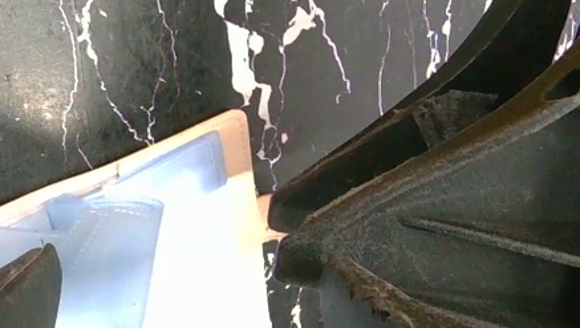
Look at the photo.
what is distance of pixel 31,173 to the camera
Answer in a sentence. In camera coordinates, pixel 31,173 has a depth of 6.3 in.
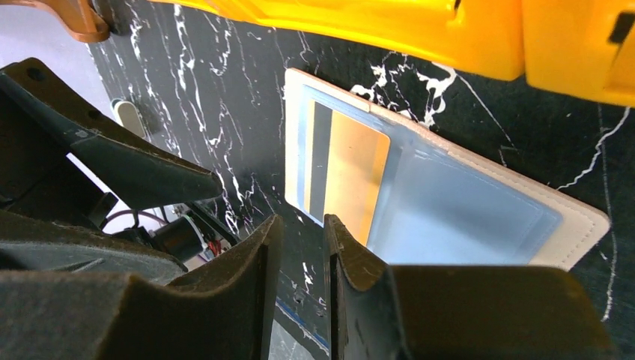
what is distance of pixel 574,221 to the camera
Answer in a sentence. In camera coordinates, pixel 574,221 has a depth of 4.4 in.
